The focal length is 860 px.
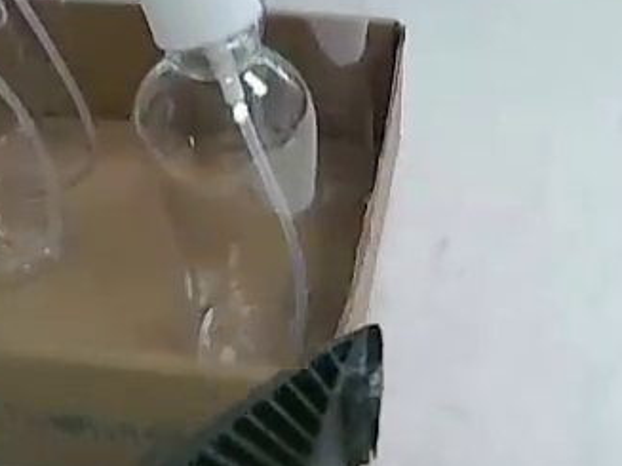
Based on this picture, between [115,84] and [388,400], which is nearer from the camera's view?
[388,400]

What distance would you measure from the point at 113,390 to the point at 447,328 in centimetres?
10.4

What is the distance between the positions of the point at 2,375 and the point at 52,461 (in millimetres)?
36

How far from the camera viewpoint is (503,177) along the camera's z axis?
1.011ft

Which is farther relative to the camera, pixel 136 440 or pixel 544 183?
pixel 544 183

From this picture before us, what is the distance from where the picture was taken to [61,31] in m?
0.312

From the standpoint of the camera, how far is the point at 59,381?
0.200m

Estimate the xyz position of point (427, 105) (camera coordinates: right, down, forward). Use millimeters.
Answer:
(46, -52, 343)

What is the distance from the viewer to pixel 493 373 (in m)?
0.247

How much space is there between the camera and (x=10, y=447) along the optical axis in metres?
0.225

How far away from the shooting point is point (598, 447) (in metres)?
0.227

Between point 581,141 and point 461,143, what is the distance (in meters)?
0.047

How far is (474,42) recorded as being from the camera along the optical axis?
0.377m

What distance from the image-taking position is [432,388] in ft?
0.804

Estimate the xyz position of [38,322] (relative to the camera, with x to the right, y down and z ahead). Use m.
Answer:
(-0.079, 0.026, 0.272)

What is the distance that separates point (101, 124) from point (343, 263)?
0.387ft

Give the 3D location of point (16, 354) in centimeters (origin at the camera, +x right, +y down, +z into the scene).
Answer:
(-6.2, 2.6, 19.6)

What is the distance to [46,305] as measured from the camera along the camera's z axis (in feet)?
0.908

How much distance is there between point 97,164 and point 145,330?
0.082 m

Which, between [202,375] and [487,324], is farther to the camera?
[487,324]

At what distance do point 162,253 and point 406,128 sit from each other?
0.106 meters
